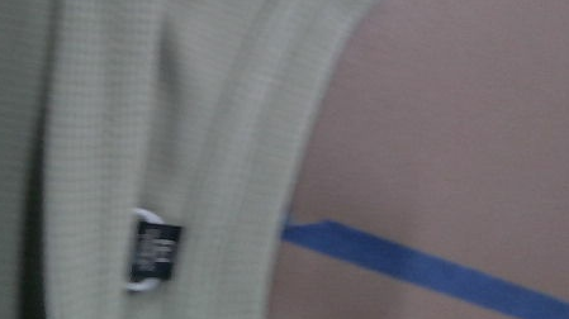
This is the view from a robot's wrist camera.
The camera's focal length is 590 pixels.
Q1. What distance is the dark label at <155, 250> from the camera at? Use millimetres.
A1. About 150 millimetres.

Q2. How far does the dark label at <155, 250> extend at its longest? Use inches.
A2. About 0.5 inches.

